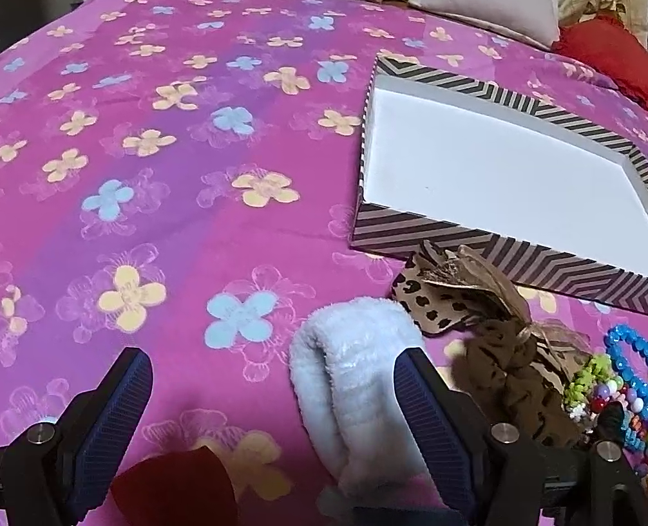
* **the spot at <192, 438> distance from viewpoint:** 16 cm
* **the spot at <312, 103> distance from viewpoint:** 35 cm
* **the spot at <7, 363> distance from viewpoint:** 16 cm
